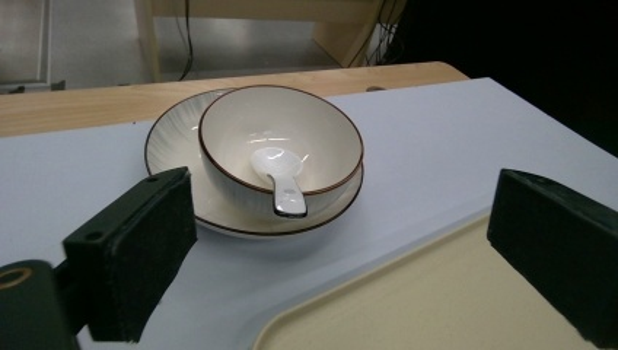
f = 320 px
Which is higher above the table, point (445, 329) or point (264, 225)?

Point (264, 225) is higher.

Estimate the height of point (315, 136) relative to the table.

Its height is 54 millimeters.

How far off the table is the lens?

The camera is at 207 millimeters.

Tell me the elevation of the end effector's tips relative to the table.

The drop is 128 millimeters.

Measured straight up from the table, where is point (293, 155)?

Its height is 37 millimeters.

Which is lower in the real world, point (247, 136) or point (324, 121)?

It's point (247, 136).

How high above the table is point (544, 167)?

Its height is 0 millimeters.

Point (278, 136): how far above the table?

It's 43 millimeters up.

